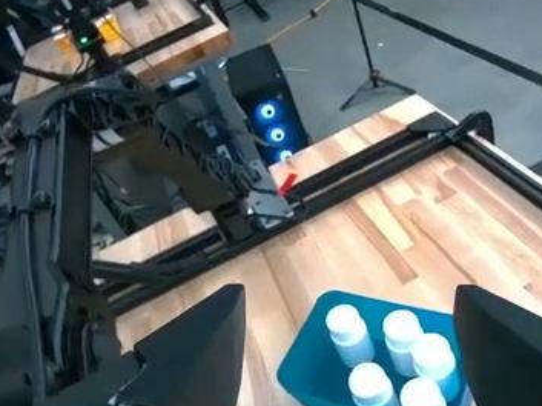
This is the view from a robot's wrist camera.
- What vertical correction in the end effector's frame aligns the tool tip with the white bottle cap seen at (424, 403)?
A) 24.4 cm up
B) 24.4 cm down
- B
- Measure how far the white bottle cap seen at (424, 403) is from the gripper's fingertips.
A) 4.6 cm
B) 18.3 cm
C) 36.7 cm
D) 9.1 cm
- C
